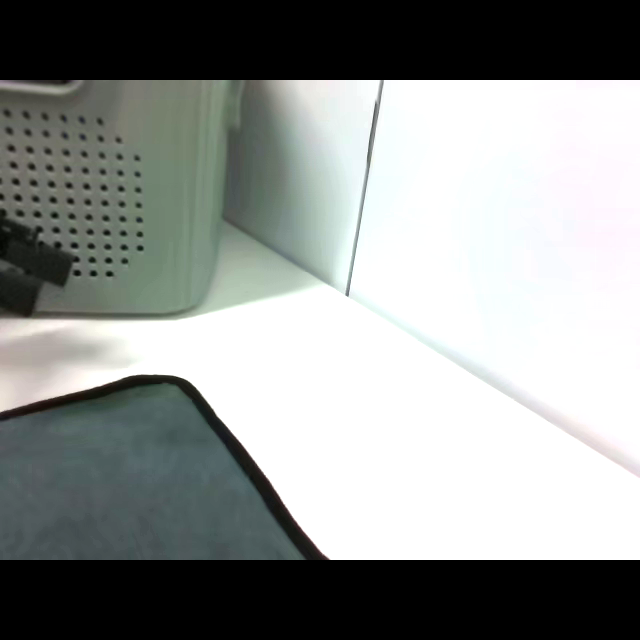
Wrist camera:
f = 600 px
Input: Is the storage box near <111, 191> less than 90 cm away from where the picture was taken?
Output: yes
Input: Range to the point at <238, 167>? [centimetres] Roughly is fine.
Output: 71 cm
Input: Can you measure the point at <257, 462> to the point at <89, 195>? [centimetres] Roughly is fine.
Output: 20 cm
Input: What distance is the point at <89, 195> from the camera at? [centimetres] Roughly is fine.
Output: 38 cm
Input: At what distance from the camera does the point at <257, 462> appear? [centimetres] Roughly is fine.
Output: 33 cm
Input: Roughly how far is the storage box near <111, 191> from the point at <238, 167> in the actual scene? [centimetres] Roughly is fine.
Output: 34 cm
